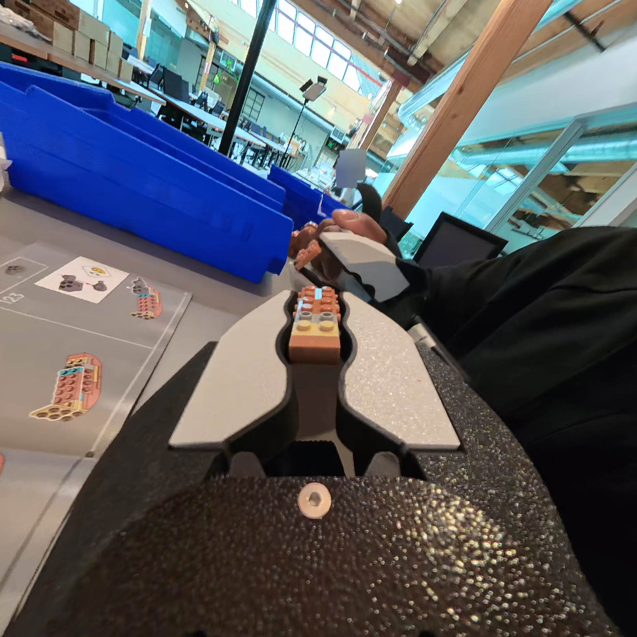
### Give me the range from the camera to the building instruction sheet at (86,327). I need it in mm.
184

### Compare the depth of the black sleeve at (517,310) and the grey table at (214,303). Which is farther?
black sleeve

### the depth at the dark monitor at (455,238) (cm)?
90.8

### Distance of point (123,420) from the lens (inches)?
5.6

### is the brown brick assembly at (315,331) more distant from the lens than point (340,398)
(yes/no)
Yes

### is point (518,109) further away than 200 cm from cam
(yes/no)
Yes

